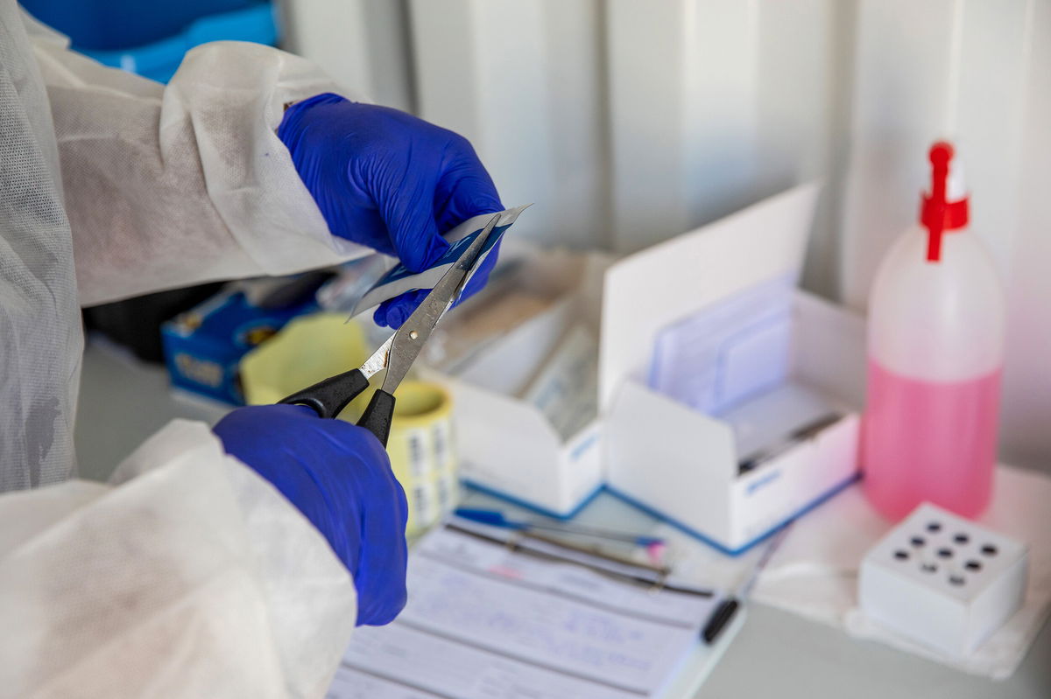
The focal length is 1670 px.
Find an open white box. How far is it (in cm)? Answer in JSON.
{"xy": [703, 443], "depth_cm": 102.3}
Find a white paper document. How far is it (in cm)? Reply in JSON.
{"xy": [521, 630], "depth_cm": 99.5}
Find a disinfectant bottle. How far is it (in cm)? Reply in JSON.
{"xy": [934, 360], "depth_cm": 100.8}
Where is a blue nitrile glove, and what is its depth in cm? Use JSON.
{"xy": [389, 183], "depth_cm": 87.6}
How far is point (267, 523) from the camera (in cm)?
69.5
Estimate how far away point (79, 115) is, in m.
0.903
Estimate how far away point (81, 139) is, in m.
0.902
